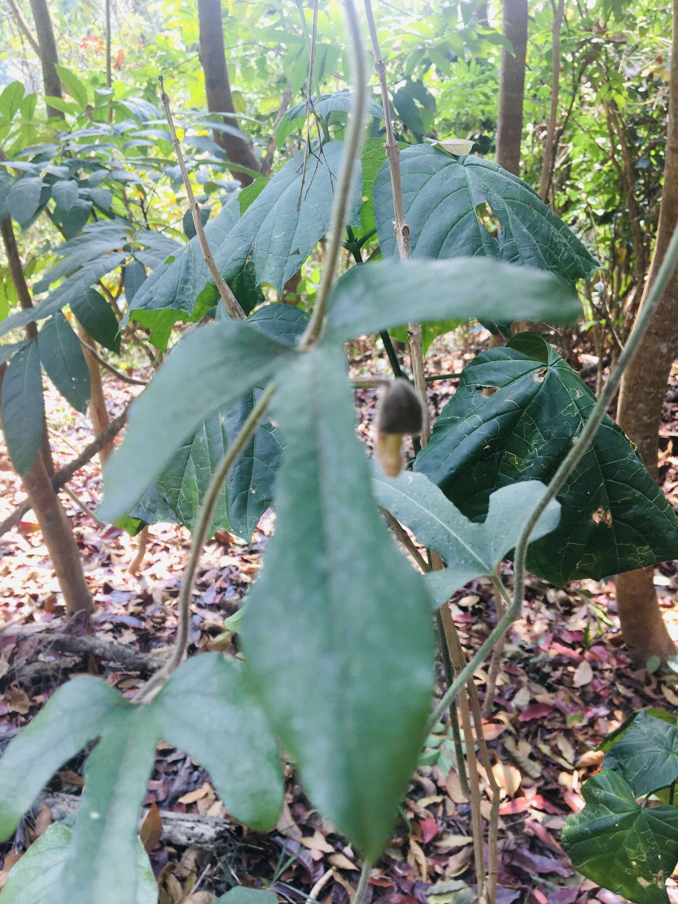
What depth does the camera see the surface at column 417, row 713 at, in inches? Measured from the camera, the surface at column 417, row 713 is 5.8 inches away.
Estimate how far from the lens the thin green stem near column 199, row 546 is. [inches] The depth of the thin green stem near column 199, row 546 is 7.1 inches.
Length of the straight line joining the surface at column 417, row 713 and the thin green stem near column 199, row 546, in inches? The Euclidean distance from the surface at column 417, row 713 to the thin green stem near column 199, row 546 measures 2.6 inches.
the depth at the drooping leaf near column 339, row 615, in inches? Seen from the camera, the drooping leaf near column 339, row 615 lies at a depth of 6.0 inches.
Would you say the surface at column 387, row 614 lies more than 10 inches from where the camera is? Answer yes or no. No.
Give me the depth of the surface at column 92, row 726. [inches] The camera sees the surface at column 92, row 726 at a depth of 7.4 inches.
